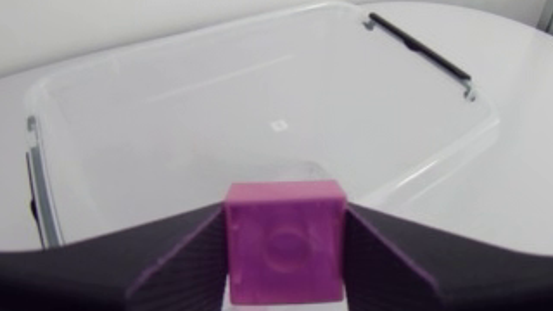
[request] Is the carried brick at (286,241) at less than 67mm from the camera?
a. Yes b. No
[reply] b
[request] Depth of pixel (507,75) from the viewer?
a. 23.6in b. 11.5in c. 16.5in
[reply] a
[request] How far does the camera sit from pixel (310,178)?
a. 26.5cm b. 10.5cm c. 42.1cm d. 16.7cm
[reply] c
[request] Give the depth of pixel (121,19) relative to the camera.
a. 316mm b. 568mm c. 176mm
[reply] b
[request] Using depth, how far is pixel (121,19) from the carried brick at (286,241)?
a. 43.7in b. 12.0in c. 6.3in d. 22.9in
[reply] d
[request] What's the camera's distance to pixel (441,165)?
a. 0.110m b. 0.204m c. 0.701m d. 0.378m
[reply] b
